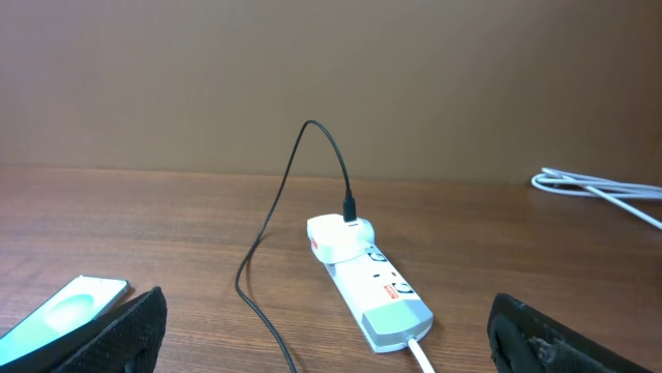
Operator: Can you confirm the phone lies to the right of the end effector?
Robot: No.
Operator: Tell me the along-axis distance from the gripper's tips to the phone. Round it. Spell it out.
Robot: Twenty centimetres.
